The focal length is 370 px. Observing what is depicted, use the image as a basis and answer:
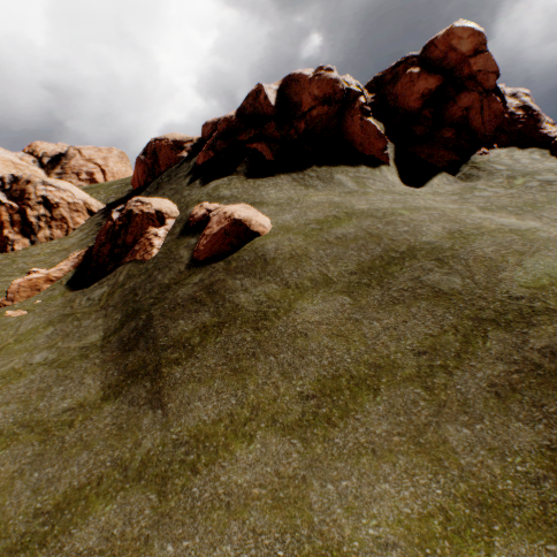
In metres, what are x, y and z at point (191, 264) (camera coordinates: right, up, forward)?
(-3.26, 0.50, 13.71)

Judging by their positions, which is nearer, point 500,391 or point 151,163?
point 500,391

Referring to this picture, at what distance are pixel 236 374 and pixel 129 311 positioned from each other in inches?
242

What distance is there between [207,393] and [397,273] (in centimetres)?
668

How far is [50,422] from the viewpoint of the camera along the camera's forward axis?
374 inches

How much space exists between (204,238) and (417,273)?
7760mm

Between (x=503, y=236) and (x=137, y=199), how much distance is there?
16215 millimetres

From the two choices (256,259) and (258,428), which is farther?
(256,259)

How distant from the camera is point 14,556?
6.37 m

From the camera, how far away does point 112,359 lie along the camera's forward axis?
11262 millimetres

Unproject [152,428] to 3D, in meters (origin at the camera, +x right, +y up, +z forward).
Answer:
(-2.94, -3.51, 8.25)

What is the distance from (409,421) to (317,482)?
238 centimetres

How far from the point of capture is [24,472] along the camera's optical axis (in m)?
8.17

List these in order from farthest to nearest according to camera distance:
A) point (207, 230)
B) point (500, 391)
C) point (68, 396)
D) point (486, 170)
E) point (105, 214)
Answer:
point (105, 214)
point (486, 170)
point (207, 230)
point (68, 396)
point (500, 391)

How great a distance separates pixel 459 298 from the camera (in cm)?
1023

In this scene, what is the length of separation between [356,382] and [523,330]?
13.7 feet

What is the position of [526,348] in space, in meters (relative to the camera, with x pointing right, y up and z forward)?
(5.66, -1.62, 8.50)

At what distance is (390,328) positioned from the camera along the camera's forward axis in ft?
32.3

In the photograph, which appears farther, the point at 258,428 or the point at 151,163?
the point at 151,163

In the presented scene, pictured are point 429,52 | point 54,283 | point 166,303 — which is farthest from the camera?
point 429,52

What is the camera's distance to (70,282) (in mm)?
18496

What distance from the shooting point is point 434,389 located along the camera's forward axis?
8.20 meters

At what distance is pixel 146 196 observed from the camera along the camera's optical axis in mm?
26621
